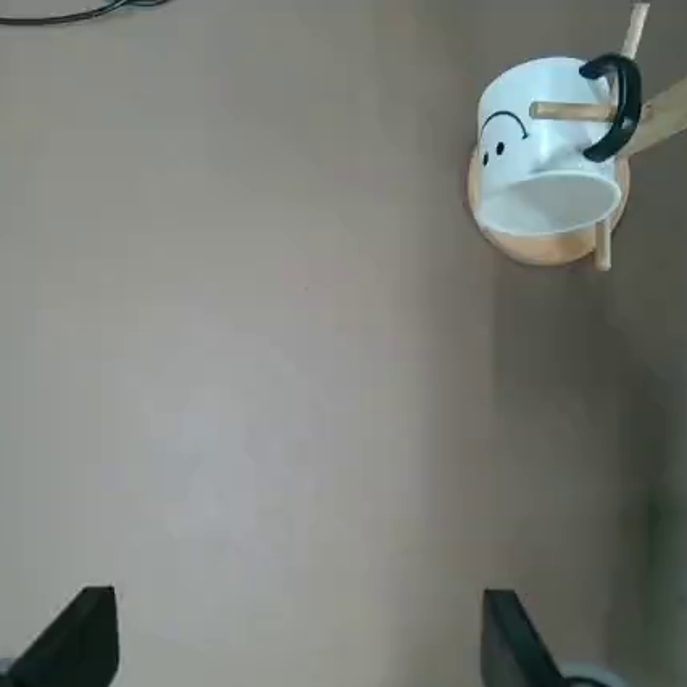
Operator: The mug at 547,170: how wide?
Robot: 3.9 in
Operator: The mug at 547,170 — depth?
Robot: 15.6 in
